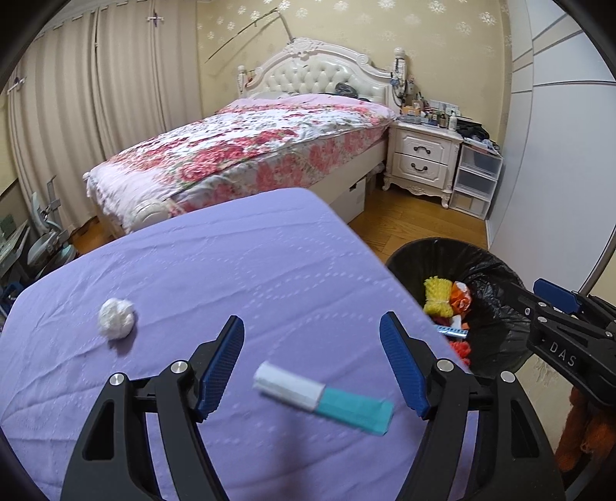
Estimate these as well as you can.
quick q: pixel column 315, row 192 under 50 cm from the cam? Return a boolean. False
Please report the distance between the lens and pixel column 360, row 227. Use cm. That's 139.3 cm.
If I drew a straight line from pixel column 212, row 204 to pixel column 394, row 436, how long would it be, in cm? Roughly 59.3 cm in a straight line.
